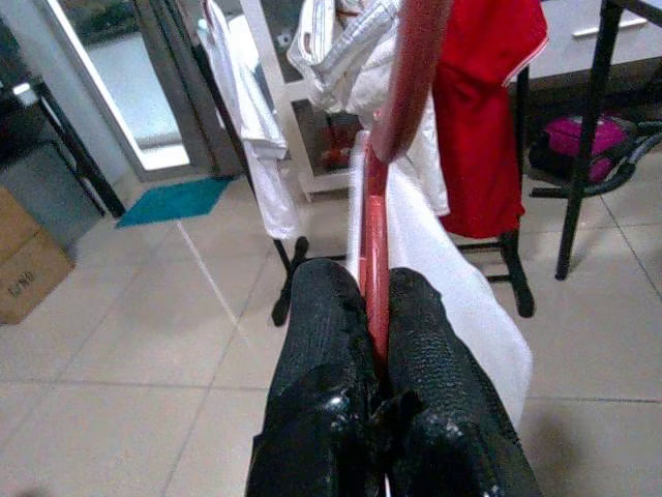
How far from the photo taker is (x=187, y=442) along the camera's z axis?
930 mm

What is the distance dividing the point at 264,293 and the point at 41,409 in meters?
0.666

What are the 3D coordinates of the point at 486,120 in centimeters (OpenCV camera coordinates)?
(28.8, -22.0, 75.6)

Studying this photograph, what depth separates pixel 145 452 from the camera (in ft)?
3.070

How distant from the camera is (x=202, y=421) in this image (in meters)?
0.962

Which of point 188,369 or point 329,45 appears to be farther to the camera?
point 188,369

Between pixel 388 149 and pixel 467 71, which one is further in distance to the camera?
pixel 467 71

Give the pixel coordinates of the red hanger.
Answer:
[399, 115]

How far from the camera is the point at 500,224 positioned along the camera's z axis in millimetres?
899

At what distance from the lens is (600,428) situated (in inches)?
29.60

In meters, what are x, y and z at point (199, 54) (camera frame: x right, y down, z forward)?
(-0.274, -0.393, 0.872)

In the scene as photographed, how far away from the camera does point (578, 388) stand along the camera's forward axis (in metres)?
0.809

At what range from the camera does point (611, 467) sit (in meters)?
0.703

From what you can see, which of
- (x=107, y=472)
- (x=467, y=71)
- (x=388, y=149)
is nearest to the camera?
(x=388, y=149)

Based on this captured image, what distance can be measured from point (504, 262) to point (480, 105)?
52.3 centimetres

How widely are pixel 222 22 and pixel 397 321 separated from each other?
80.4 centimetres

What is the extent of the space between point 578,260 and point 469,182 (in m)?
0.450

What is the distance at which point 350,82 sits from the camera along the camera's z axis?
0.778m
